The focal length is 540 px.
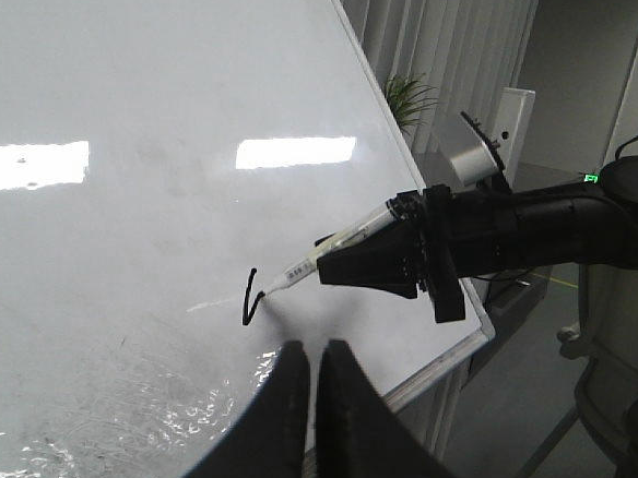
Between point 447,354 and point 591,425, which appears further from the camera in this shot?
point 591,425

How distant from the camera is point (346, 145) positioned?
626mm

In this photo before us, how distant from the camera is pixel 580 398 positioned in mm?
1459

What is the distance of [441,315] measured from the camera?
0.346m

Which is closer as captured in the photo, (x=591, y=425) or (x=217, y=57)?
(x=217, y=57)

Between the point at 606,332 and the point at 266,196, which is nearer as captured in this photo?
the point at 266,196

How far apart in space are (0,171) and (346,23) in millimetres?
561

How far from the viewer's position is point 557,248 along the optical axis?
37.2 cm

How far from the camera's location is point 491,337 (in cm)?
70.1

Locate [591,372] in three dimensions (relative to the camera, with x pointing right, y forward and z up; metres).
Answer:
(0.710, 1.426, -0.348)

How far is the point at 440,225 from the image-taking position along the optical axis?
0.372m

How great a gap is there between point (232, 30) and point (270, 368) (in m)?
0.337

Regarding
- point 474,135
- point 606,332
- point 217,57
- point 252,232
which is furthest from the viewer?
point 606,332

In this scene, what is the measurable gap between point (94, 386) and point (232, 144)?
24.1 cm

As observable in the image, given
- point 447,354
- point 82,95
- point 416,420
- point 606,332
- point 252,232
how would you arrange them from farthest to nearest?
point 606,332 → point 416,420 → point 447,354 → point 252,232 → point 82,95

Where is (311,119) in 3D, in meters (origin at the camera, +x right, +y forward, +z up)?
(-0.008, 0.590, 0.132)

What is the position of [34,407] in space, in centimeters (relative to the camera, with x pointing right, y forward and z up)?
(-14.9, 28.7, -8.8)

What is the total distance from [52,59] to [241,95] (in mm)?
180

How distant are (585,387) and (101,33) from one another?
146.5 cm

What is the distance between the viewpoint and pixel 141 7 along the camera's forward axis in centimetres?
45.1

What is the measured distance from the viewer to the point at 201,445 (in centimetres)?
34.8

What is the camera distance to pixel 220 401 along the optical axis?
0.371m

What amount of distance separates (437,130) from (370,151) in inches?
12.35
